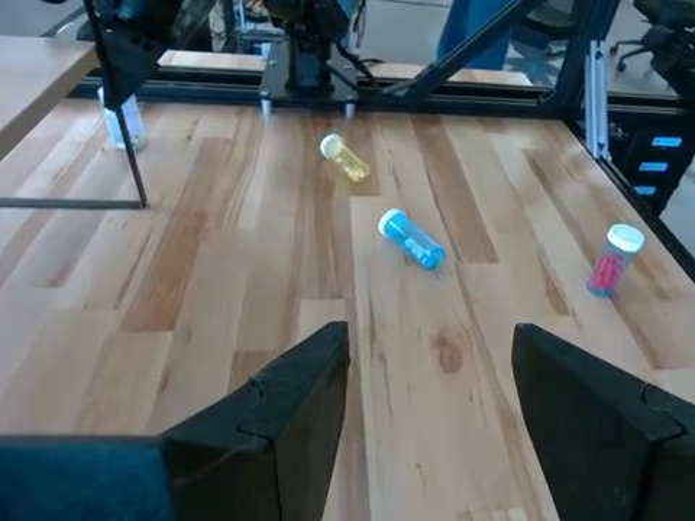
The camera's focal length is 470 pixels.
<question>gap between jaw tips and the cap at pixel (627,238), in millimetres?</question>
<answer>Estimated at 320 millimetres.</answer>
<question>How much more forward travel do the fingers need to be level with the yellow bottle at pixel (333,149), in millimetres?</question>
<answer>About 432 millimetres.</answer>
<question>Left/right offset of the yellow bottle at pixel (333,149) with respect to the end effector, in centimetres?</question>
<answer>Should be 8.1 centimetres to the left.</answer>
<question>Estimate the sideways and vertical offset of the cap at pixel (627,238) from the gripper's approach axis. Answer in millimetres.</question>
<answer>Move 174 millimetres to the right and 52 millimetres down.</answer>
